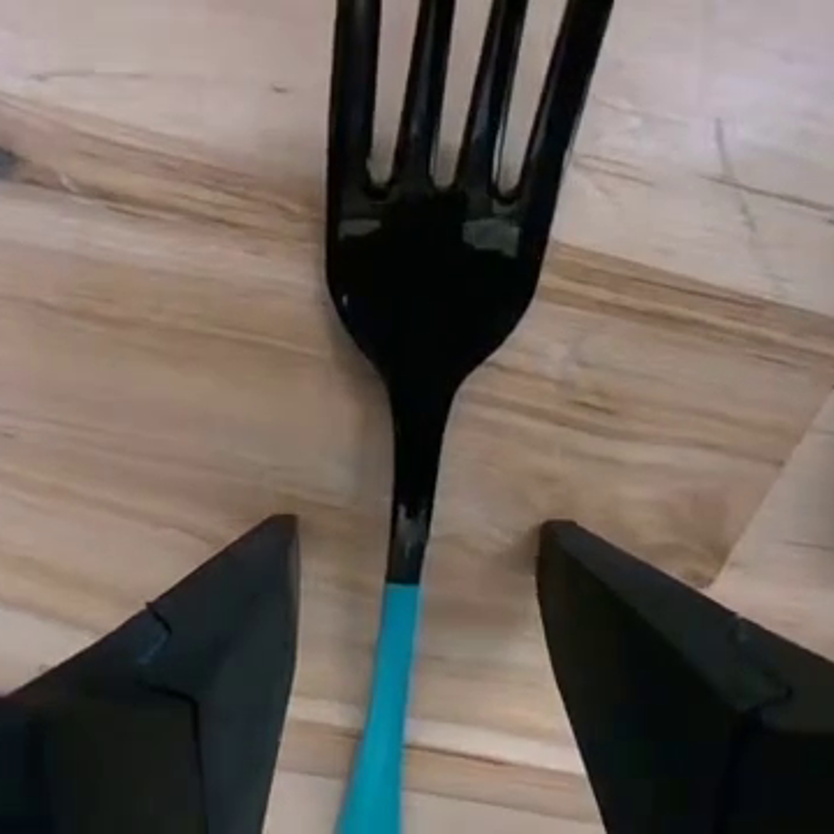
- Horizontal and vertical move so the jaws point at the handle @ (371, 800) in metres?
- 0.008 m left; 0.054 m down
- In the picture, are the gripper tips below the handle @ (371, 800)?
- no
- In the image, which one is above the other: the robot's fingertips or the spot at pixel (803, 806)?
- the robot's fingertips
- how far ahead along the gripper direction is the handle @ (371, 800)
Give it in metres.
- approximately 0.006 m
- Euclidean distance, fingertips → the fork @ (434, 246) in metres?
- approximately 0.046 m
